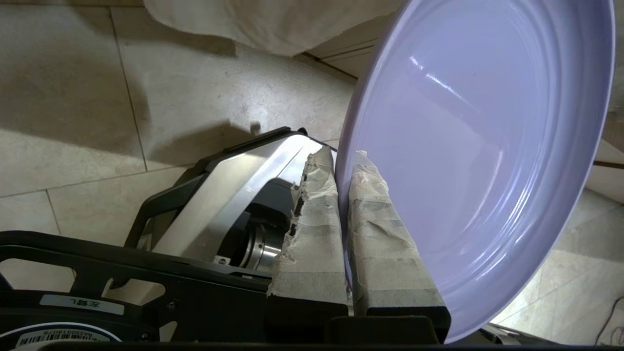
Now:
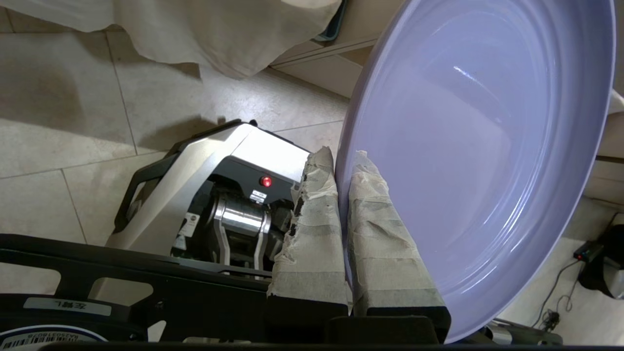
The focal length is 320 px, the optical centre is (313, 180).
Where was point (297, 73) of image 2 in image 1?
[355, 68]
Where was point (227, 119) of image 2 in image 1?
[262, 126]
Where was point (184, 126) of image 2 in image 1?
[208, 134]
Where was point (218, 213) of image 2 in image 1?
[255, 253]
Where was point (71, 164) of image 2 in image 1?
[60, 183]
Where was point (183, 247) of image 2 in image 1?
hidden
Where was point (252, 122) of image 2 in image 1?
[302, 131]
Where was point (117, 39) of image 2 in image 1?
[124, 18]
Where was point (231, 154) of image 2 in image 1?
[277, 176]
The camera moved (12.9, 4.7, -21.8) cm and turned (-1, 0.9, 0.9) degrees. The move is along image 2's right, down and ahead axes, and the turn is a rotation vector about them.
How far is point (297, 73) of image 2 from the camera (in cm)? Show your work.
Same point in image 1: (355, 68)
Lens distortion: small
Without the rotation = (355, 68) rotated by (1, -0.9, -0.9) degrees = (348, 61)
Disparity in x = 348 − 297 = 51 px
Pixels from centre = 348 − 313 = 35 px
Depth = (focal length × move right − pixels from centre × move ahead) ÷ disparity = (320 × 12.9 − 35 × (-21.8)) ÷ 51 = (4128 − (-763)) ÷ 51 = 4891 ÷ 51 = 95.9 cm
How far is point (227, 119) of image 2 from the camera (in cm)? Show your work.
Same point in image 1: (262, 126)
Lens distortion: small
Without the rotation = (262, 126) rotated by (1, -0.9, -0.9) degrees = (256, 121)
Disparity in x = 256 − 227 = 29 px
Pixels from centre = 256 − 313 = -57 px
Depth = (focal length × move right − pixels from centre × move ahead) ÷ disparity = (320 × 12.9 − (-57) × (-21.8)) ÷ 29 = (4128 − 1242.6) ÷ 29 = 2885.4 ÷ 29 = 99.5 cm
